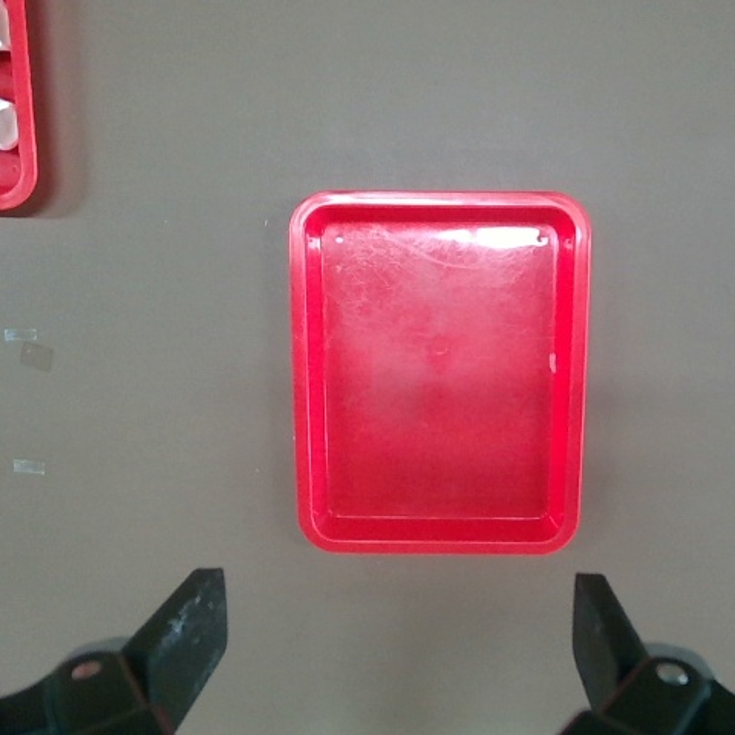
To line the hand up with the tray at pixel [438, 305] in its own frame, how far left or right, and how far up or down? 0.9 cm right, 7.4 cm up
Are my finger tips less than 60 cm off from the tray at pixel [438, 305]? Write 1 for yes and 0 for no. 1
